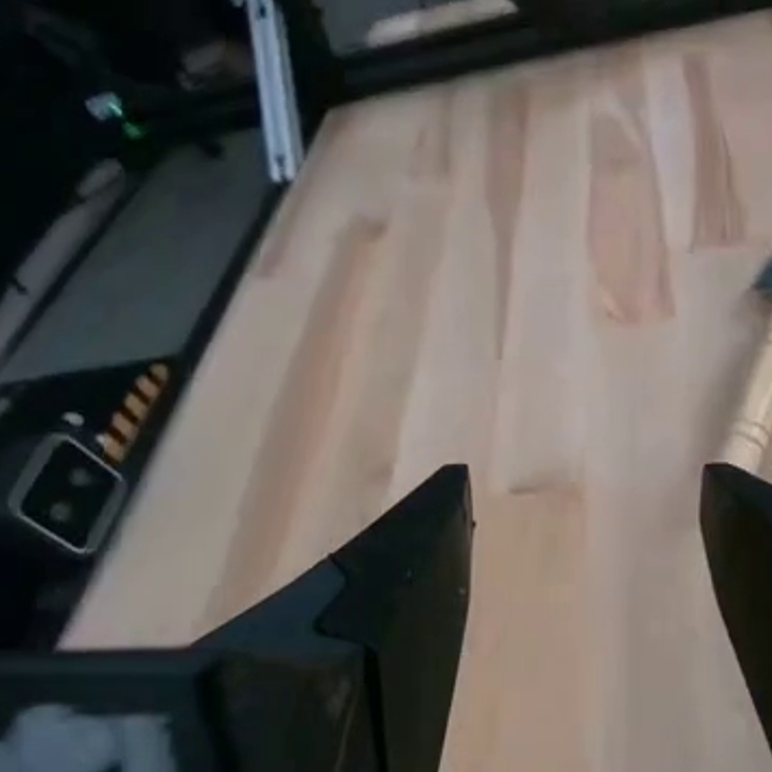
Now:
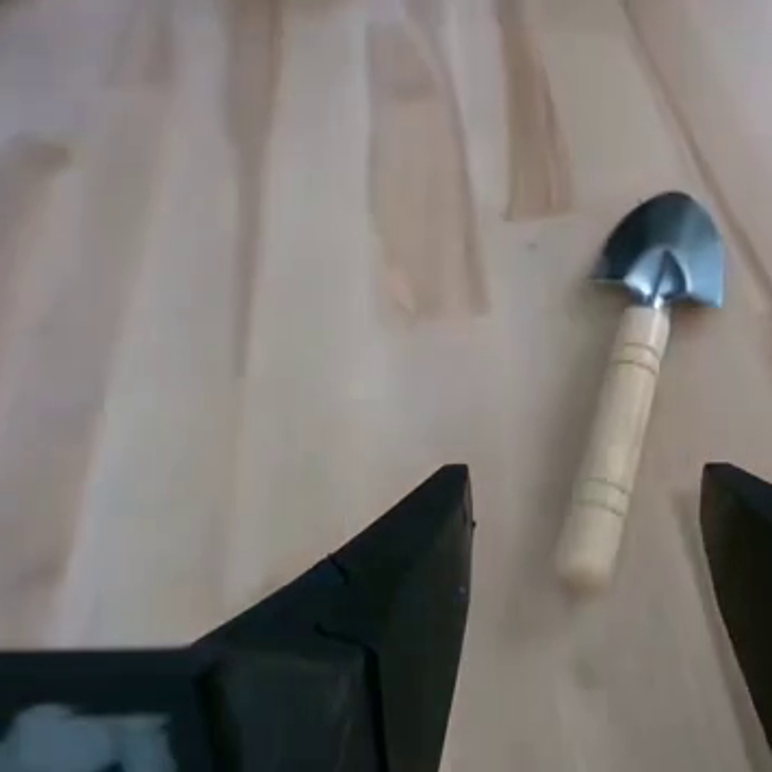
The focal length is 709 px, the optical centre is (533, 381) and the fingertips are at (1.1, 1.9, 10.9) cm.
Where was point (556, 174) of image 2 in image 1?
[731, 216]
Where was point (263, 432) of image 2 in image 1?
[512, 399]
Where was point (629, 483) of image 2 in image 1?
[769, 425]
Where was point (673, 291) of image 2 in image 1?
out of view
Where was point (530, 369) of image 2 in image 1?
[701, 354]
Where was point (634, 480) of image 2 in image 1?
out of view
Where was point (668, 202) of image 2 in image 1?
out of view
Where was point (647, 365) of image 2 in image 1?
out of view
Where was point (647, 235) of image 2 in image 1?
out of view
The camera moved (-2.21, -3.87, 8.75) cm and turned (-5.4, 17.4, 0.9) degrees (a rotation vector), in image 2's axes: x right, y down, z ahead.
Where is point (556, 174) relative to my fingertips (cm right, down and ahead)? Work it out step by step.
In image 1: (731, 216)
Lens distortion: small
With the camera's turn undone = (731, 216) rotated by (5.4, -17.4, -0.9) degrees = (510, 149)
Shift in x = 510 - 556 = -46 px
Pixels from centre = 510 - 533 = -23 px
Depth = (focal length · move right - pixels from centre · move ahead) / shift = (709 · (-2.21) - (-23) · 8.75) / (-46) = (-1566.89 - (-201.25)) / (-46) = -1365.64 / (-46) = 29.7 cm
Right of the camera = (x - centre x) · depth / focal length = (556 - 533) · 29.7 / 709 = 1.0 cm
Down from the camera = (y - centre y) · depth / focal length = (174 - 381) · 29.7 / 709 = -8.7 cm
From the fingertips = (right, down, depth) - fingertips = (1.0, -8.7, 29.7) - (1.1, 1.9, 10.9) = (-0.1, -10.6, 18.8) cm
Between the fingers? no
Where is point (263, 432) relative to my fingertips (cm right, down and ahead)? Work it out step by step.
In image 1: (512, 399)
Lens distortion: small
With the camera's turn undone = (512, 399) rotated by (5.4, -17.4, -0.9) degrees = (287, 333)
Shift in y = 333 - 432 = -99 px
Pixels from centre = 333 - 381 = -48 px
Depth = (focal length · move down - pixels from centre · move ahead) / shift = (709 · (-3.87) - (-48) · 8.75) / (-99) = (-2743.83 - (-420)) / (-99) = -2323.83 / (-99) = 23.5 cm
Right of the camera = (x - centre x) · depth / focal length = (263 - 533) · 23.5 / 709 = -8.9 cm
Down from the camera = (y - centre y) · depth / focal length = (432 - 381) · 23.5 / 709 = 1.7 cm
From the fingertips = (right, down, depth) - fingertips = (-8.9, 1.7, 23.5) - (1.1, 1.9, 10.9) = (-10.0, -0.2, 12.6) cm
Between the fingers? no
